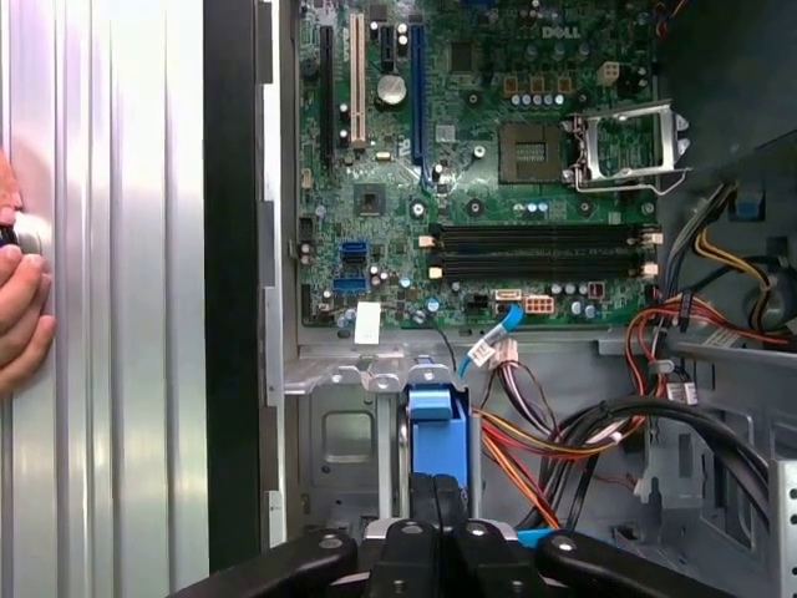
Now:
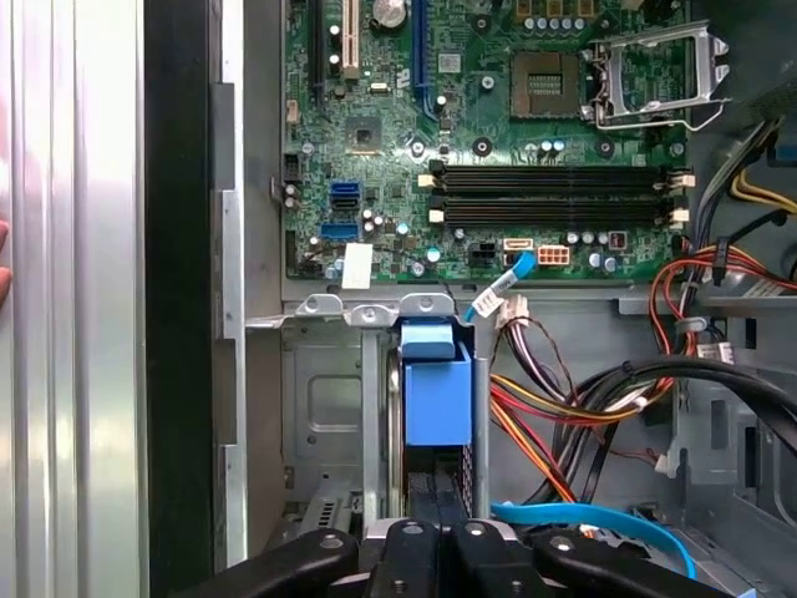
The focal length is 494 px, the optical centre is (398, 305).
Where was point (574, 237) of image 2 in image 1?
[558, 288]
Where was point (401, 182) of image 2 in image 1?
[404, 240]
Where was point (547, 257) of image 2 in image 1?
[534, 306]
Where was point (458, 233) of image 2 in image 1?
[455, 286]
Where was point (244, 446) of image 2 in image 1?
[283, 490]
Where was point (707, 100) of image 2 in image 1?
[672, 169]
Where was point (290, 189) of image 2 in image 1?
[305, 248]
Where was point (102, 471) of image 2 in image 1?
[136, 500]
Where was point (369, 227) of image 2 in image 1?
[375, 281]
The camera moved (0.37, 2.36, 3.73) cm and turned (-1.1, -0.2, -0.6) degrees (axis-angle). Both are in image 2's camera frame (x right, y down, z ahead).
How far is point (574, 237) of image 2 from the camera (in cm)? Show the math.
Same point in image 1: (558, 288)
Lens distortion: small
With the camera's turn undone = (558, 288) rotated by (1.1, 0.2, 0.6) degrees = (560, 280)
Parallax in y = 280 − 237 = 43 px
Pixels from centre = 280 − 305 = -25 px
Depth = (focal length × move down − pixels from centre × move ahead) / parallax = (494 × 2.36 − (-25) × 3.73) / 43 = (1165.84 − (-93.25)) / 43 = 1259.09 / 43 = 29.3 cm
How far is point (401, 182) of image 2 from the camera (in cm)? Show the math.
Same point in image 1: (404, 240)
Lens distortion: small
With the camera's turn undone = (404, 240) rotated by (1.1, 0.2, 0.6) degrees = (406, 230)
Parallax in y = 230 − 182 = 48 px
Pixels from centre = 230 − 305 = -75 px
Depth = (focal length × move down − pixels from centre × move ahead) / parallax = (494 × 2.36 − (-75) × 3.73) / 48 = (1165.84 − (-279.75)) / 48 = 1445.59 / 48 = 30.1 cm
